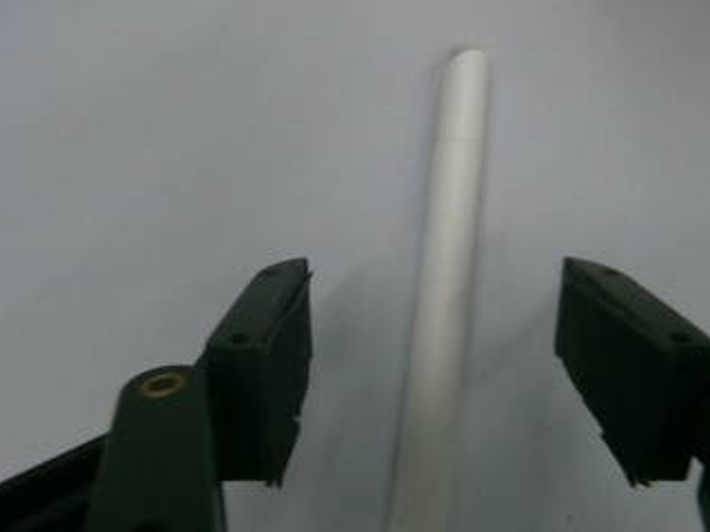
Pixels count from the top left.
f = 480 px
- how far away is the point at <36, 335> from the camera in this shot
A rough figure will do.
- 13 cm
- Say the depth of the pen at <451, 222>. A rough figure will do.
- 12 cm
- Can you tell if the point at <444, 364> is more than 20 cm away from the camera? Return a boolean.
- false
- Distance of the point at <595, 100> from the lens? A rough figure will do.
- 13 cm
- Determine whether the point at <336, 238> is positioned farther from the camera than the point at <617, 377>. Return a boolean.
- true
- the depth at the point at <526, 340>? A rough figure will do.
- 12 cm
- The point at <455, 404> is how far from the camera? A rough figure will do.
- 12 cm
